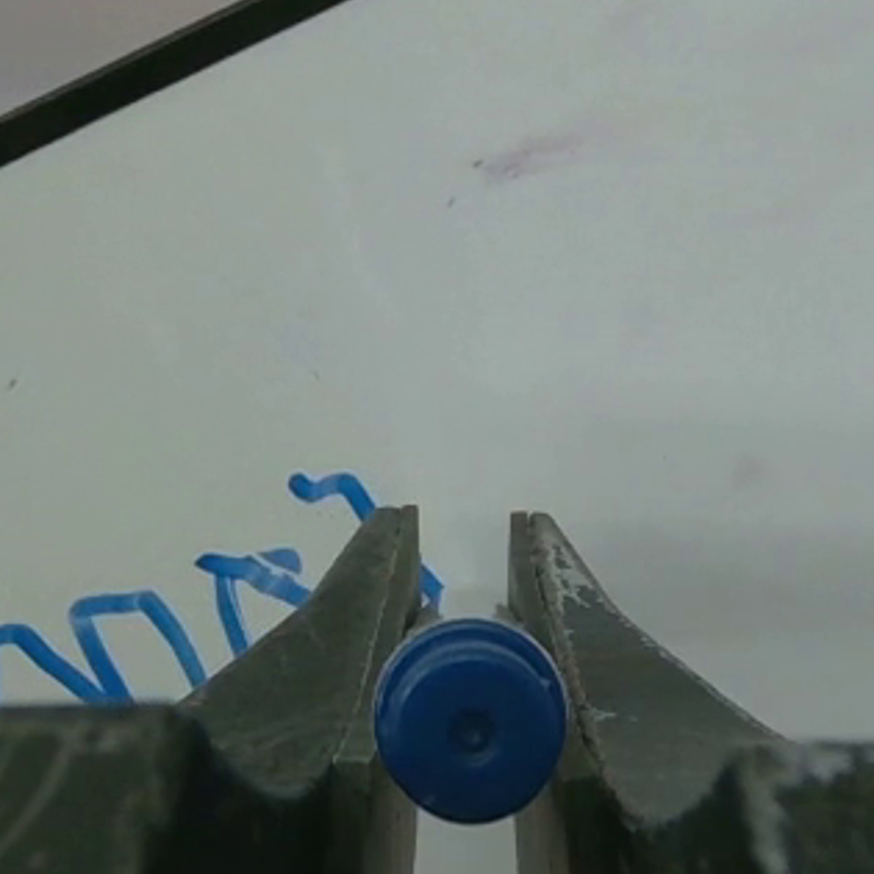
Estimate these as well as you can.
**Question:** Okay, the whiteboard versus the blue marker: which one's closer to the camera?
**Answer:** The blue marker

**Question:** Estimate the distance that separates the blue marker near column 467, row 695 and the whiteboard near column 711, row 215. Round it.
**Answer:** Approximately 4 inches

